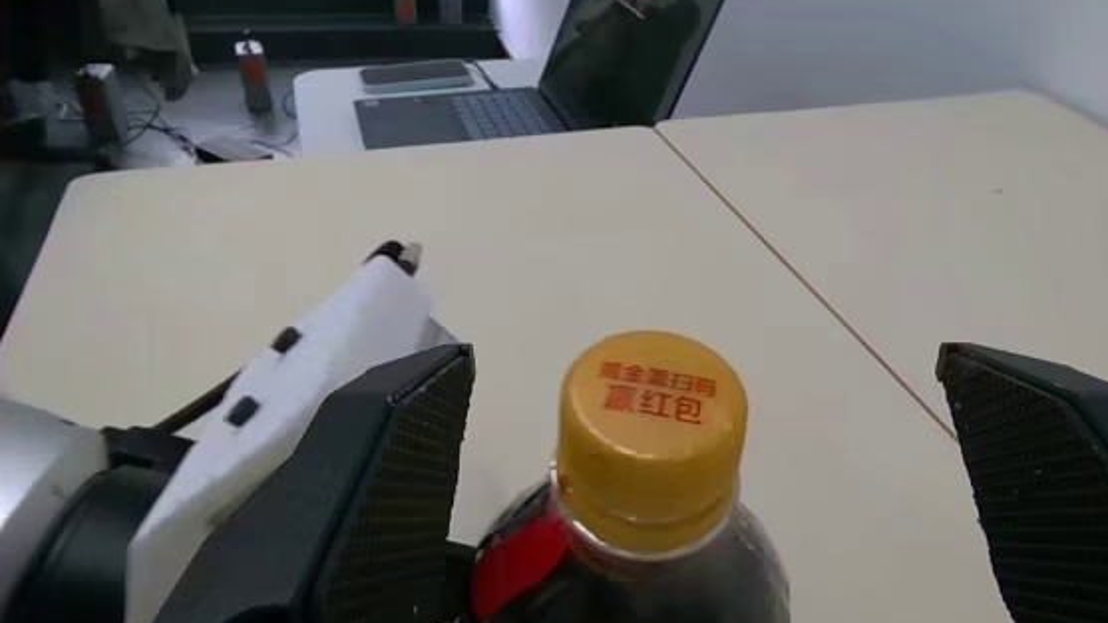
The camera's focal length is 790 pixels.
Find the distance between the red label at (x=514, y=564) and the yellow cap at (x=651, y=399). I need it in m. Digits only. 0.046
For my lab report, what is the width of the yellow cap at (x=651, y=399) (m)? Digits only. 0.026
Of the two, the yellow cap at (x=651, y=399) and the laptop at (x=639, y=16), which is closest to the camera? yellow cap
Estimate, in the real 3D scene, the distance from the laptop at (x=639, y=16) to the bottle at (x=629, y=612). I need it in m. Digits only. 0.861
